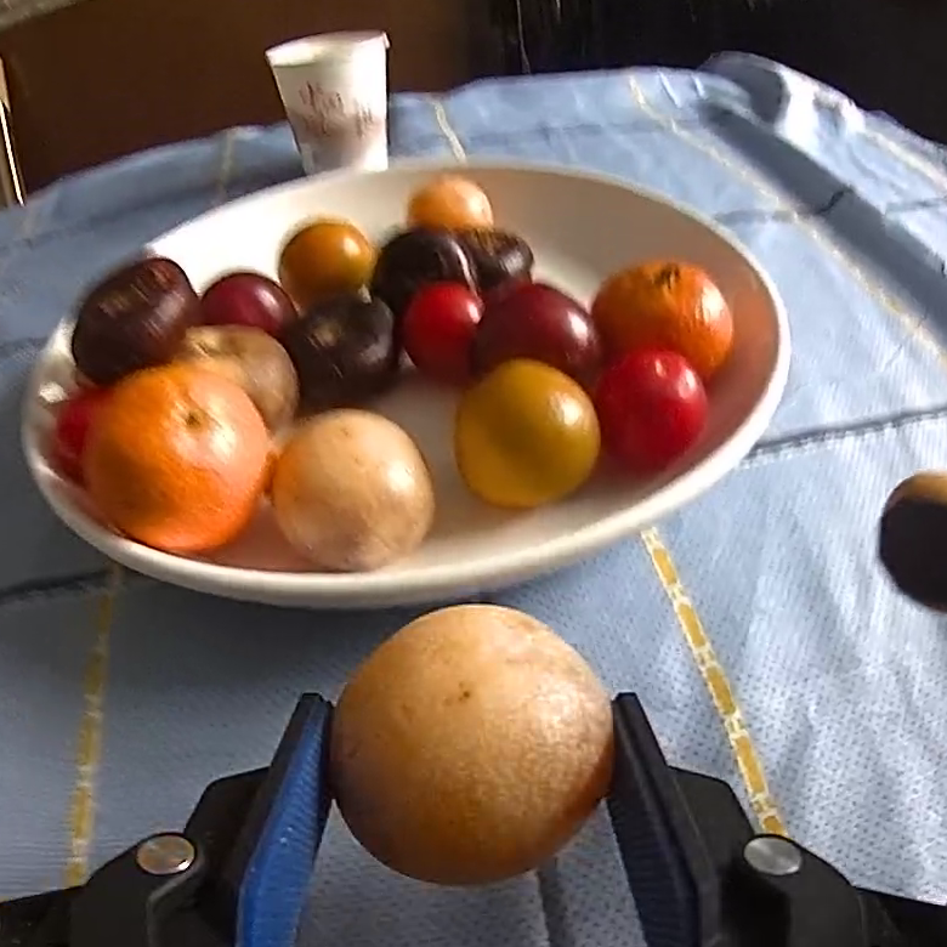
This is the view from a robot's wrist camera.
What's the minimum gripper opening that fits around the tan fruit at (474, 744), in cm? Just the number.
4.5
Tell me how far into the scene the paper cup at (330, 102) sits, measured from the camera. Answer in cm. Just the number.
37.9
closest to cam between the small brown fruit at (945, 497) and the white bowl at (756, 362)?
small brown fruit
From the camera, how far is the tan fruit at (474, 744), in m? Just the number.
0.101
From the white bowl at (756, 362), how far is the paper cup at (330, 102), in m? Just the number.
0.311
